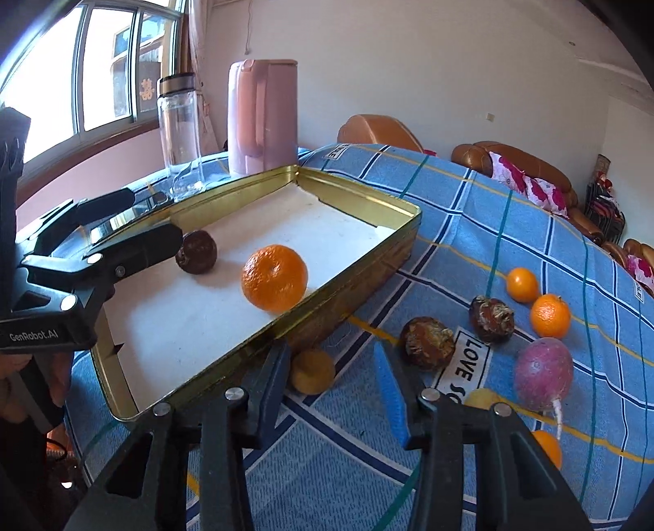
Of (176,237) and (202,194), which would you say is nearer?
(176,237)

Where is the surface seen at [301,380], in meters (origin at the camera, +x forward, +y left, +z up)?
(0.131, 0.016, -0.055)

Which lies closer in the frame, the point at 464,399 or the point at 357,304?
the point at 464,399

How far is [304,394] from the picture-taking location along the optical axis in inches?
5.44

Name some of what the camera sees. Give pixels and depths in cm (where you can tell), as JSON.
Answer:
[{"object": "dark brown fruit", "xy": [195, 257], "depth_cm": 19.1}, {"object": "gold tray", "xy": [360, 199], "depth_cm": 28.3}, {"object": "large orange", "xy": [274, 278], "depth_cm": 15.9}, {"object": "purple fruit", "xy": [543, 374]}, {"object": "small yellow-brown fruit", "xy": [312, 372], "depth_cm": 13.2}, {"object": "orange fruit", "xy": [545, 447]}]

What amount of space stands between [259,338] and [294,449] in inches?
2.58

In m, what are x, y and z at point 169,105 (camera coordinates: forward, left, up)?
(0.245, 0.239, 0.262)

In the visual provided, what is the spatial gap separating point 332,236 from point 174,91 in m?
0.327

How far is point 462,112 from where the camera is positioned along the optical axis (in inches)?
74.17

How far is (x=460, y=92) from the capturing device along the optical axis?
5.709 feet

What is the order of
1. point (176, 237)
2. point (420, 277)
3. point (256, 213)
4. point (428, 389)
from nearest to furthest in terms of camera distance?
point (428, 389), point (176, 237), point (420, 277), point (256, 213)

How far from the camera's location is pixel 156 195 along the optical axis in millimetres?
344

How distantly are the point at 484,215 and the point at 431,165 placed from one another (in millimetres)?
127

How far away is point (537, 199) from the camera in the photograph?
167.3cm

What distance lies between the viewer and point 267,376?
87 millimetres

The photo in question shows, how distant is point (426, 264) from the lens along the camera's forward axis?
0.245m

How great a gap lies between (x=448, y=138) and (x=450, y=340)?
2733mm

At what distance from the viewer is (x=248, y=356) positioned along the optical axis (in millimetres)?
109
